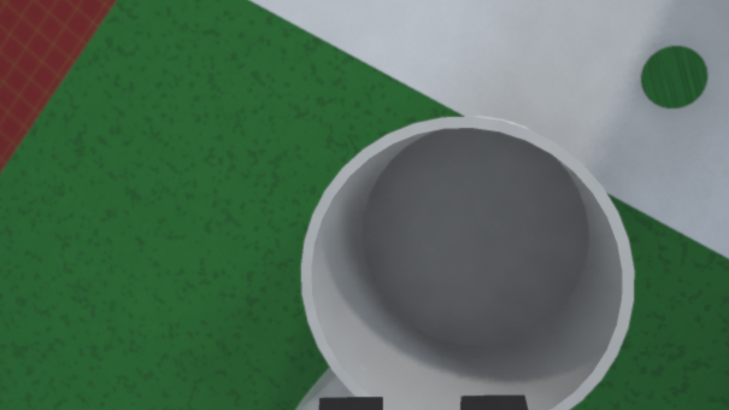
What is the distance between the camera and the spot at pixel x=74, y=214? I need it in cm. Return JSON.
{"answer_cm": 30.8}

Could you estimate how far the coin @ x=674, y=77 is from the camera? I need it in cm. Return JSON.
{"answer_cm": 25.5}

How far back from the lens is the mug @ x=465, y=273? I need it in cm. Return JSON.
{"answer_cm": 27.6}

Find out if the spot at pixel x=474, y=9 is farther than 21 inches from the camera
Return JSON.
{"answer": false}

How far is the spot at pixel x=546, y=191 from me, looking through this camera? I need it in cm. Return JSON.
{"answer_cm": 26.6}

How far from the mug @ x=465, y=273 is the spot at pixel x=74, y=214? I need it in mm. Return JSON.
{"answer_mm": 167}

